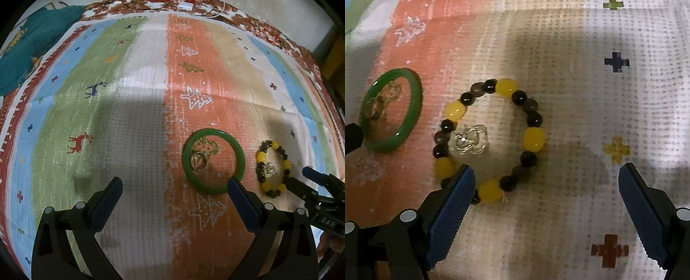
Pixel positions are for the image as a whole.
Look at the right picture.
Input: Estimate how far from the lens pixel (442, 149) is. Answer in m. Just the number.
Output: 0.154
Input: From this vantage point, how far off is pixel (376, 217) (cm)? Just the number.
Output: 15.5
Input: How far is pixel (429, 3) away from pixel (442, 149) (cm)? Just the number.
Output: 16.1
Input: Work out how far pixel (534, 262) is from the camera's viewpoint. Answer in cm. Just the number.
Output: 12.1
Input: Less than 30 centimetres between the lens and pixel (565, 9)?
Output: Yes
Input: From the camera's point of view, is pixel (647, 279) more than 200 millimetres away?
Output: No
